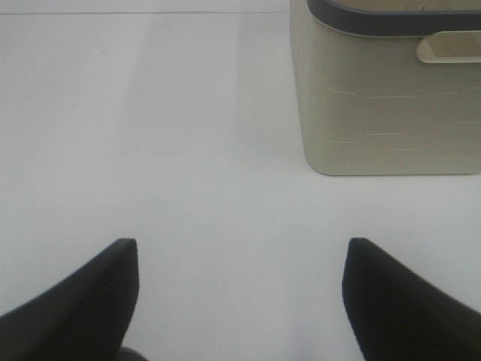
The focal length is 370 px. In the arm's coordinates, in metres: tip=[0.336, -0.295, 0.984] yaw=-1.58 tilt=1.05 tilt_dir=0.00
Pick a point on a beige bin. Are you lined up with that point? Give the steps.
Beige bin: at (388, 71)
Spot straight below the gripper: below the image
Gap right in the image ≈ 0.115 m
Gap up in the image ≈ 0.185 m
Image right, in the arm's axes = (cos(yaw), sin(yaw)) = (cos(-1.58), sin(-1.58)) = (-0.009, -1.000)
Image up, in the arm's axes = (-sin(yaw), cos(yaw)) = (1.000, -0.009)
Move = gap right × image right + gap up × image up = 0.115 × (-0.009, -1.000) + 0.185 × (1.000, -0.009) = (0.184, -0.117) m
New position = tip + move = (0.336, -0.295) + (0.184, -0.117) = (0.520, -0.412) m
Distance to move = √(0.184² + (-0.117)²) = 0.218 m
Lined up (within 0.02 m)? 0.218 ≥ 0.02, so no
